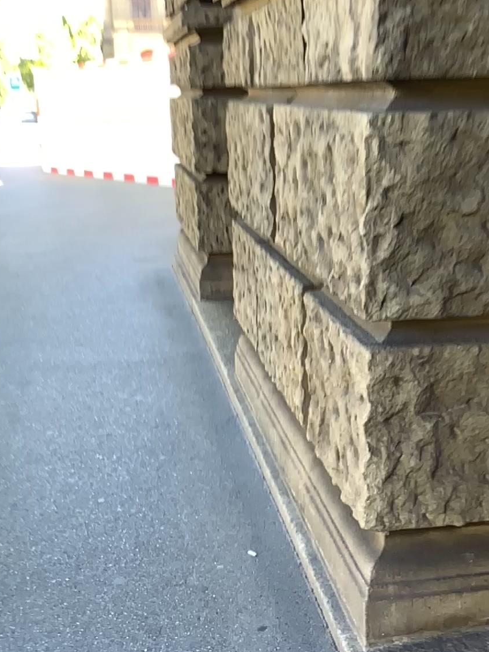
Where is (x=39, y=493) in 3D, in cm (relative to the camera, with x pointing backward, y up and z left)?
(-332, -60, 73)

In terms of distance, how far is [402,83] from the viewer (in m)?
1.95

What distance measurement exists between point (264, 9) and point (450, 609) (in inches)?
75.0

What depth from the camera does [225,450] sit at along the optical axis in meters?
3.61

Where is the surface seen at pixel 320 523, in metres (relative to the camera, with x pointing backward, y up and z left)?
(-2.58, -0.55, -0.21)

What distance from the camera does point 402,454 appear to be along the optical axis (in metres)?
2.09

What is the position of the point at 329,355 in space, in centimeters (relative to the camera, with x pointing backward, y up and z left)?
(-237, -7, -22)

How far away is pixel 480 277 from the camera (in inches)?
79.5

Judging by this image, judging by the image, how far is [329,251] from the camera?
7.51 feet

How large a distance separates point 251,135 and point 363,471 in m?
1.59

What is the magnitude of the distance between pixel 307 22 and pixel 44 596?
1727 millimetres

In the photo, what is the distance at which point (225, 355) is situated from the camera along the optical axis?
15.4 ft

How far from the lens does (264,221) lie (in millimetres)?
3101

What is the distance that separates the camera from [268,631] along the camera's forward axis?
93.7 inches

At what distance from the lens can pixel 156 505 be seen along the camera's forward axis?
316cm
